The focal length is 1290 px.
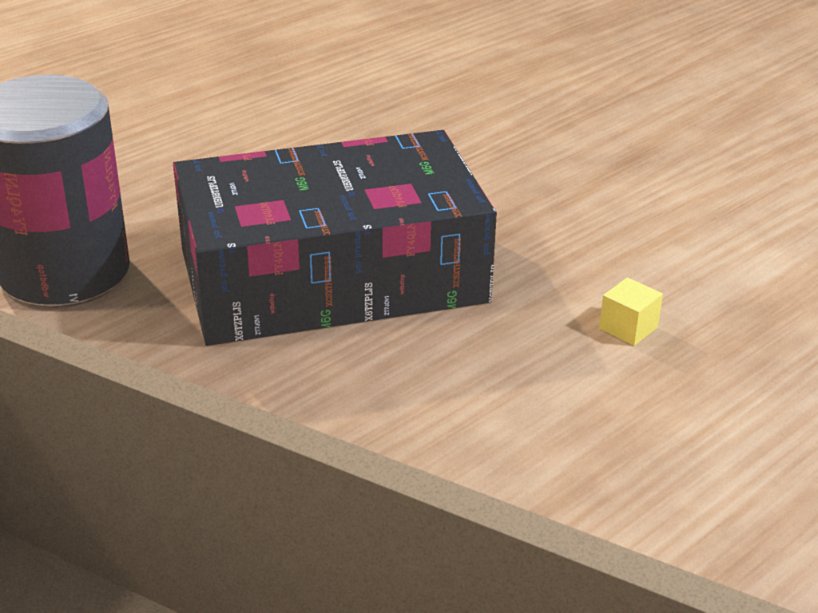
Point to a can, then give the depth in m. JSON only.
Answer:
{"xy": [58, 193], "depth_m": 0.673}

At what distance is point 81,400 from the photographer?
1.609ft

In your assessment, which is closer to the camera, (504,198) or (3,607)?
(3,607)

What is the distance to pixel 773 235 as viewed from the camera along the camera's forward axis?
788mm

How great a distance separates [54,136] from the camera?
25.82 inches

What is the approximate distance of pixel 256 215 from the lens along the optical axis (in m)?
0.68

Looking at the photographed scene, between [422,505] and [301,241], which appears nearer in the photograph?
[422,505]

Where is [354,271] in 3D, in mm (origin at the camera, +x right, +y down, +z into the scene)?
(-29, -19, 687)

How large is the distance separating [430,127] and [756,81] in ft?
0.84

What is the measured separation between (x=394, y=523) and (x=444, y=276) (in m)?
0.28

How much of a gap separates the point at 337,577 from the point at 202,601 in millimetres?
81

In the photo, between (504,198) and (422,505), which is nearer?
(422,505)

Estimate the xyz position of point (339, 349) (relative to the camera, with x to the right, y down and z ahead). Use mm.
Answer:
(-37, 23, 689)

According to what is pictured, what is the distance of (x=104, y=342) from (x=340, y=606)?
27.1cm

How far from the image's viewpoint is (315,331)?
2.302ft

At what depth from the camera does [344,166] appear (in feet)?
2.39

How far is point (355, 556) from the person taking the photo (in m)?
0.46

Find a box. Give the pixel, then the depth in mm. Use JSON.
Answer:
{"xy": [333, 235], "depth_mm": 670}

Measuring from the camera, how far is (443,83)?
955 millimetres
